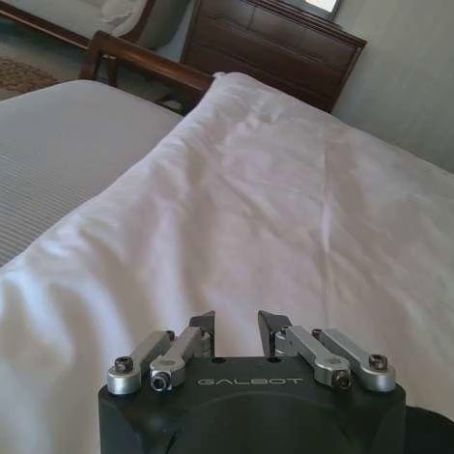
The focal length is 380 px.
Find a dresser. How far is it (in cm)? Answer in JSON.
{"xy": [270, 41], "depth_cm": 252.5}
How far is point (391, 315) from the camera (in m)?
0.44
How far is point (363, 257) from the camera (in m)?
0.53
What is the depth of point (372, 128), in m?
3.10
